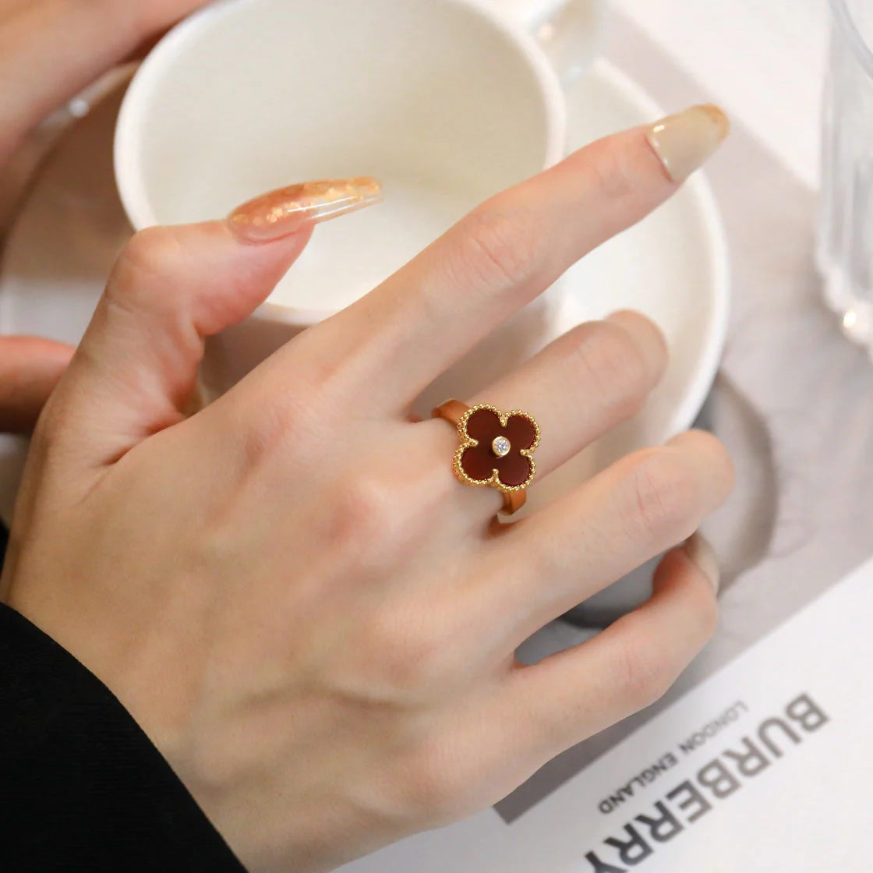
<question>Please determine whether the gold clover ring is closer to the camera than the spot at pixel column 28, row 114.
A: Yes
B: No</question>
<answer>A: Yes</answer>
<question>Say the depth of the spot at pixel column 411, row 63.
A: 12.8 centimetres
B: 26.2 centimetres</question>
<answer>B: 26.2 centimetres</answer>
<question>Let me know the depth of the spot at pixel column 58, row 623.
A: 35.8 centimetres
B: 22.9 centimetres
C: 56.0 centimetres
D: 87.6 centimetres</question>
<answer>B: 22.9 centimetres</answer>
<question>The spot at pixel column 82, row 415 — depth?
A: 11.0 centimetres
B: 50.0 centimetres
C: 106.8 centimetres
D: 23.4 centimetres</question>
<answer>D: 23.4 centimetres</answer>
